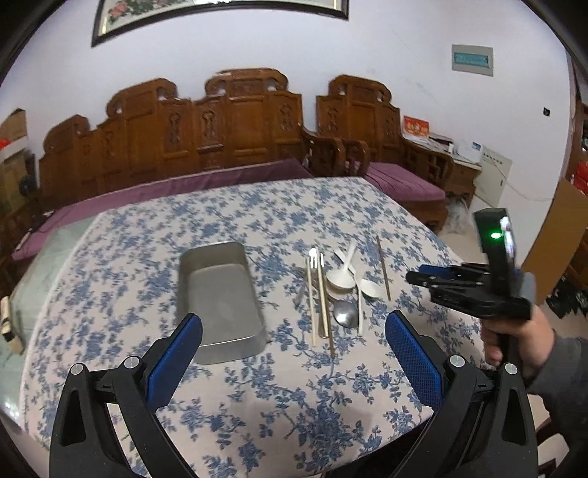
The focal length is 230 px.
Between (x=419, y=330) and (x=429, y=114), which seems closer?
(x=419, y=330)

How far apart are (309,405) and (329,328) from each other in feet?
0.41

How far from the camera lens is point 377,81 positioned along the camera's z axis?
1243 millimetres

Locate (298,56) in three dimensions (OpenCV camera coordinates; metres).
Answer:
(0.035, -1.257, 1.070)

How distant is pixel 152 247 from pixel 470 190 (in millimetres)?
2037

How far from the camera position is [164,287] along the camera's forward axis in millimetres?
381

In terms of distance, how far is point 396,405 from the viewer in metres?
0.23

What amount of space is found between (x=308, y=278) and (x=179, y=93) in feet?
4.61

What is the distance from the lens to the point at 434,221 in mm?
1219

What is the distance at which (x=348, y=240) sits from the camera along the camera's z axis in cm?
51.9

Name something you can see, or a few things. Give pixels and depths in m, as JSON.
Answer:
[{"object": "flowered tablecloth", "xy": [257, 404], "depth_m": 0.234}, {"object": "metal tray", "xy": [220, 294], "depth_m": 0.375}, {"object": "steel spoon", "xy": [345, 312], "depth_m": 0.353}]

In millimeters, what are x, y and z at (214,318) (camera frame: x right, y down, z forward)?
(-126, 109, 335)

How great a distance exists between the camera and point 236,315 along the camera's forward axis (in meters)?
0.34

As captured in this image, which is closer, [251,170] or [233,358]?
[233,358]

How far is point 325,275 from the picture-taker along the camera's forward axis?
416 mm

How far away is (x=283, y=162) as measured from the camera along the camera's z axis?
1.31 m

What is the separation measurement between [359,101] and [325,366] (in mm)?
1639

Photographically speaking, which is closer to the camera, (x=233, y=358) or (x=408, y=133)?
(x=233, y=358)
